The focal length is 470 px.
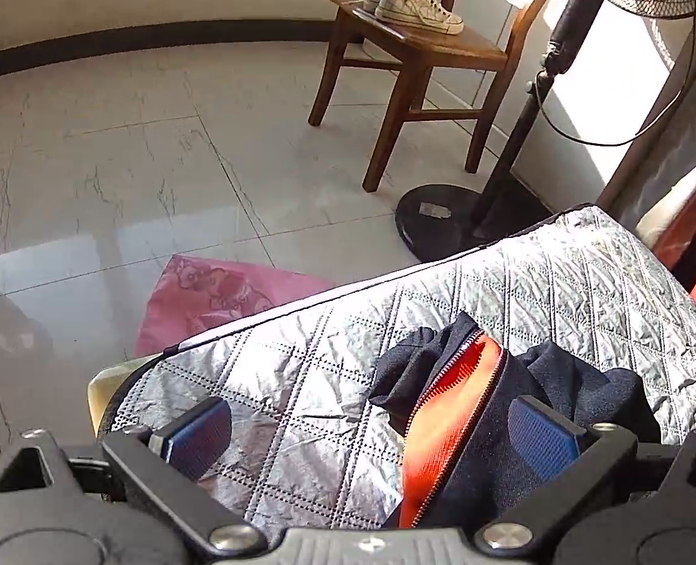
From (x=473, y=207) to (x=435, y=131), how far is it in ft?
1.52

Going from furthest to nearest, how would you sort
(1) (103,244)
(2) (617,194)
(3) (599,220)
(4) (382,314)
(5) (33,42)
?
(5) (33,42), (2) (617,194), (1) (103,244), (3) (599,220), (4) (382,314)

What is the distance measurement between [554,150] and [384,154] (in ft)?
1.47

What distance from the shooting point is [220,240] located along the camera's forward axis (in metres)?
0.98

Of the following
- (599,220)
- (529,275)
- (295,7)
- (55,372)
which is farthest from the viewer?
(295,7)

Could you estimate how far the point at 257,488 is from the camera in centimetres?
26.3

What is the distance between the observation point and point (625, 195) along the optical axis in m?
1.01

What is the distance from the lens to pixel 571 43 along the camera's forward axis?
74.7cm

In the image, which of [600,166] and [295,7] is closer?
[600,166]

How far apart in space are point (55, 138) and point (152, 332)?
2.817 ft

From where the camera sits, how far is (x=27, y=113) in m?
1.20

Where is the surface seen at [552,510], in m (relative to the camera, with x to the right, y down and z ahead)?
(0.032, 0.036, 0.062)

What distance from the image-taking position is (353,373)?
0.34 m

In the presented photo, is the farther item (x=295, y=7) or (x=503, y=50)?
(x=295, y=7)

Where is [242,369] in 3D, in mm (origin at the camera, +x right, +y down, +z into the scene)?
(-75, 60, 316)

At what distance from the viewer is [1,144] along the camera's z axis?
1.07 meters

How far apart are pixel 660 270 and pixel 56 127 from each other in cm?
154.6

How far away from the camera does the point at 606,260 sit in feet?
1.67

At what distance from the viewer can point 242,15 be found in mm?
1791

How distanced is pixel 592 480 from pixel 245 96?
5.247 feet

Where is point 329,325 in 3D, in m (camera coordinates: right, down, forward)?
(-0.014, 0.033, 0.361)

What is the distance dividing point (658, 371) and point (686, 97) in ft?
2.65

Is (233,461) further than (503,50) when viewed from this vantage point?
No
